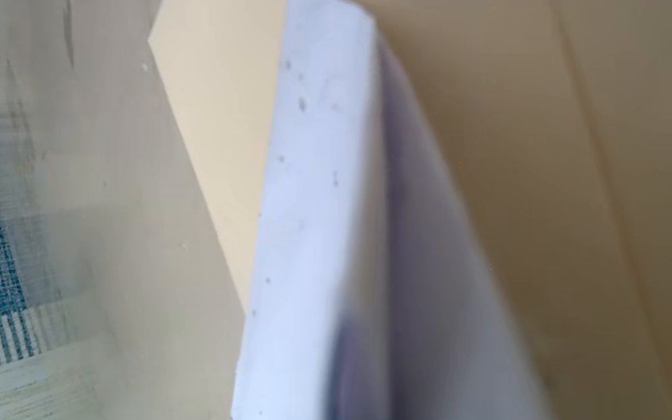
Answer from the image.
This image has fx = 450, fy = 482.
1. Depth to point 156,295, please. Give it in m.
0.176 m from the camera.
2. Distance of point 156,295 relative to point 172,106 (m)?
That's roughly 0.075 m.
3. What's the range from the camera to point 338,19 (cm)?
7.4 cm or so.
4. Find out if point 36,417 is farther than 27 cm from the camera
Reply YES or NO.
YES
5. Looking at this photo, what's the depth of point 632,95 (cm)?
It's 4.6 cm away.
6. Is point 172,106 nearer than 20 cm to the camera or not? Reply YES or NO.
YES
